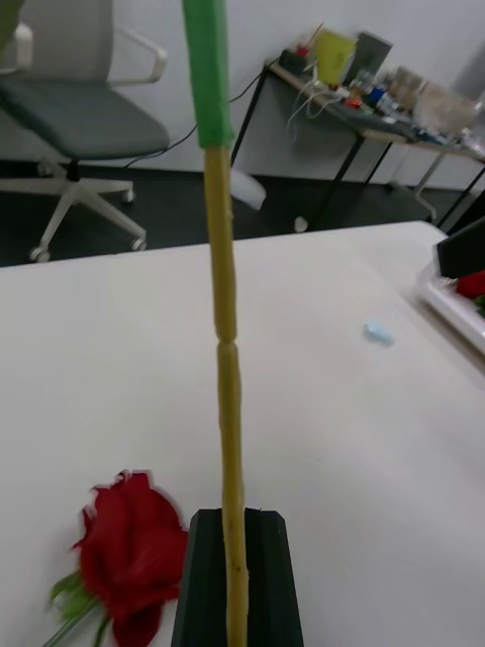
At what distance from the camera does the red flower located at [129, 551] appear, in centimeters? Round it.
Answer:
22 cm.
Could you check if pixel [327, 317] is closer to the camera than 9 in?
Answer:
No.
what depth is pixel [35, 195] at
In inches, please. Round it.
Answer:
65 in.
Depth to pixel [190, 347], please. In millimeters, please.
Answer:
425 mm.
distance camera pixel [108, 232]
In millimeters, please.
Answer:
1665 mm.
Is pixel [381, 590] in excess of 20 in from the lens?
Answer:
No.
